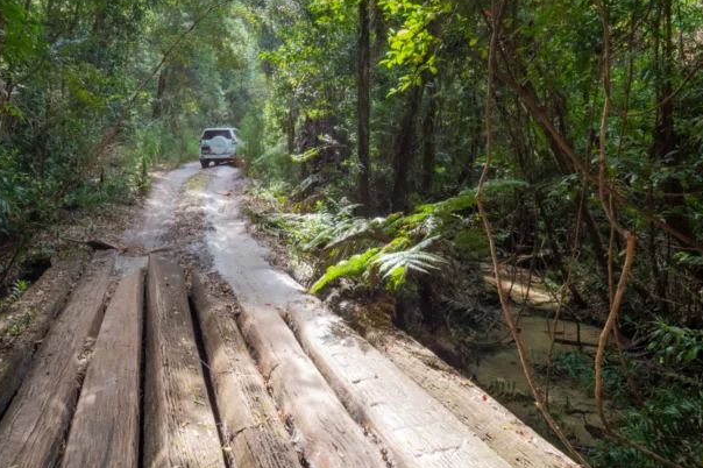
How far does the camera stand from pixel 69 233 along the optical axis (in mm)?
6301

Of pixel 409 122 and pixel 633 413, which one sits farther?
pixel 409 122

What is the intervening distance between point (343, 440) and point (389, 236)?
2767mm

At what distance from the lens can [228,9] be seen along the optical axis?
1332 centimetres

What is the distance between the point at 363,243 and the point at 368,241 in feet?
0.18

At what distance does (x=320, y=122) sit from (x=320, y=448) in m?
8.35

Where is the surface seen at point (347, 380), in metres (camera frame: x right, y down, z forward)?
(-0.06, 0.81, 2.68)

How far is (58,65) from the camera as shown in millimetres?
6060

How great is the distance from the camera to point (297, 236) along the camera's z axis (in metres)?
6.40

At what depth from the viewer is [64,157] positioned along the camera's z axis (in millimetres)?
8007

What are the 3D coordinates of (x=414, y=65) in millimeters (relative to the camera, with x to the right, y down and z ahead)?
(667, -1908, 5103)

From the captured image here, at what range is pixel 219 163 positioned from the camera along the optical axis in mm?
19319

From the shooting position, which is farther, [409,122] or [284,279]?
[409,122]

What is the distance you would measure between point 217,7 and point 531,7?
8390 mm

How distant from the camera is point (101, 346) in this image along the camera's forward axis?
115 inches

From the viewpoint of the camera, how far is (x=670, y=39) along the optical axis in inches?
141

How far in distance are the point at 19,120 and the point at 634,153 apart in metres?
8.48

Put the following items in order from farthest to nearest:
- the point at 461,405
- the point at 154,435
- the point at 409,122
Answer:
the point at 409,122, the point at 461,405, the point at 154,435

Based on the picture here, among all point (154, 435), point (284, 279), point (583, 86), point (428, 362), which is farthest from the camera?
point (284, 279)

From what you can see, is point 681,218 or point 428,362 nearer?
point 428,362

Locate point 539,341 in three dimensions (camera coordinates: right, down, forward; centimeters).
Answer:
(209, 120, 586)

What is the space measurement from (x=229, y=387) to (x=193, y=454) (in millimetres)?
614

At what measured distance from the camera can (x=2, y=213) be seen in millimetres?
5681
